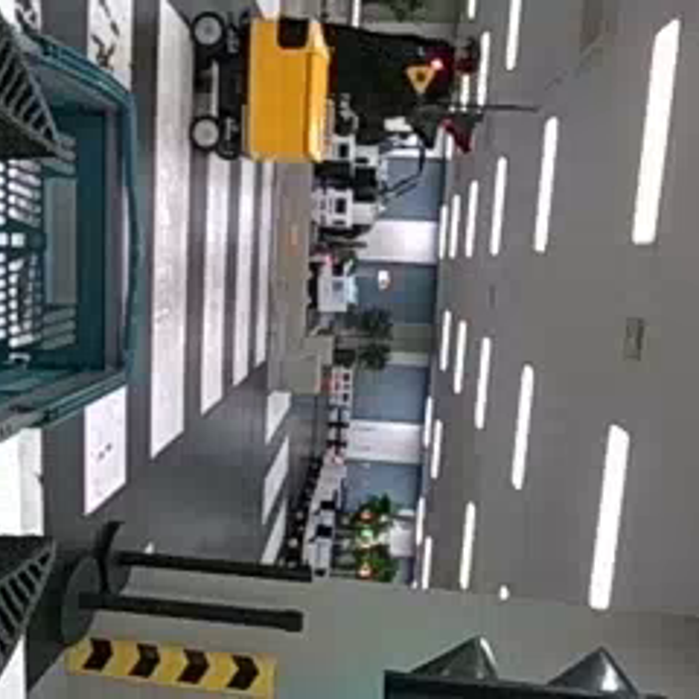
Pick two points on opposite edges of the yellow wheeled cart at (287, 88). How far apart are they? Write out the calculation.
True size: about 61.7 cm
Edge pixels: (216, 85), (327, 91)
Size in the image = sqrt((327 - 216)^2 + (91 - 85)^2) = 111 px
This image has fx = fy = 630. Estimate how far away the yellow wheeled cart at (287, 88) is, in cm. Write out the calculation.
Distance = focal length * true size / size in the image = 630 * 61.7 / 111 = 350.2 cm
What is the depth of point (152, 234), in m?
3.02
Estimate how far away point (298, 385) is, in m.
6.72
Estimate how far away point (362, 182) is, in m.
9.33
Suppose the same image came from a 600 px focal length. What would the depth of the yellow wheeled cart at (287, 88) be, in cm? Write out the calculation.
Distance = focal length * true size / size in the image = 600 * 61.7 / 111 = 333.5 cm
